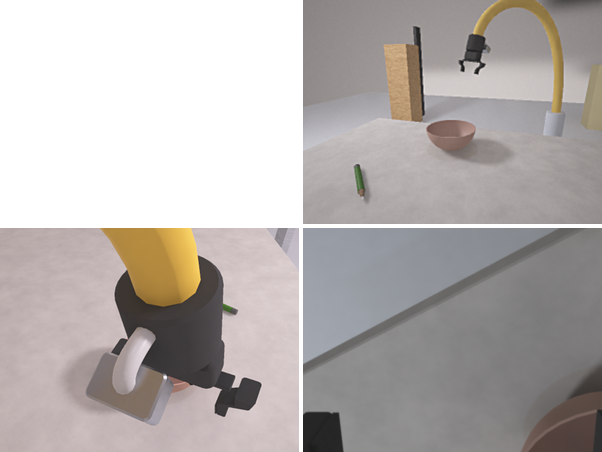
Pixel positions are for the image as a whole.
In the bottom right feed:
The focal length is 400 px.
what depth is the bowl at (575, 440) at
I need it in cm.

approximately 40.9 centimetres

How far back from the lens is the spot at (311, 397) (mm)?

approximately 424 millimetres

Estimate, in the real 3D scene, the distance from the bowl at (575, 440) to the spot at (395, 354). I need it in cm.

approximately 20.4 centimetres

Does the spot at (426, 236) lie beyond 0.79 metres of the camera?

yes

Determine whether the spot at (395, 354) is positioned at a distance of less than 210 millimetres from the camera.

no

